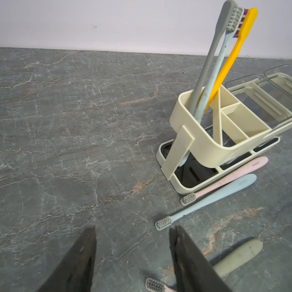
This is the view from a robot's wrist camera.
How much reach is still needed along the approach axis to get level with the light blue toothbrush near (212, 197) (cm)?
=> 11.9 centimeters
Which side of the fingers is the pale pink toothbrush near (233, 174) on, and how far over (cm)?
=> right: 16.4 centimeters
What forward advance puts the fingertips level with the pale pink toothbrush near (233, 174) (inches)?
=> 5.9 inches
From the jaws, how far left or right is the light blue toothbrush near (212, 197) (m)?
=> right: 0.121 meters
